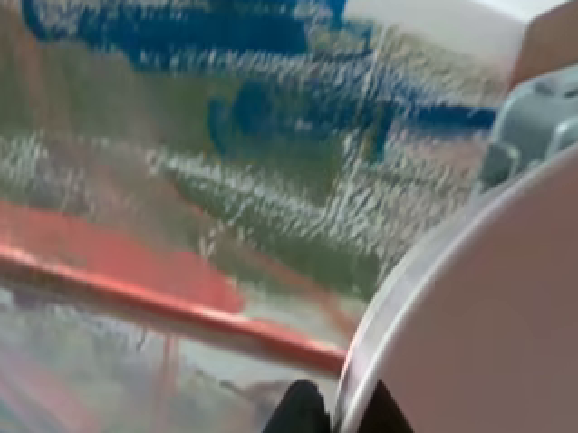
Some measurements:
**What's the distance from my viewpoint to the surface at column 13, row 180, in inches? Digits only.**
23.5

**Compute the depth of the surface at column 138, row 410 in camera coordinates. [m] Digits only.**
0.630

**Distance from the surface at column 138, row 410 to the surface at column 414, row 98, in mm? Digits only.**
443

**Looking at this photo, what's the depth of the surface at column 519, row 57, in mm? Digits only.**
641

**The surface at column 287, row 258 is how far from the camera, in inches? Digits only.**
25.0

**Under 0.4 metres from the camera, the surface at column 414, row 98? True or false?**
false

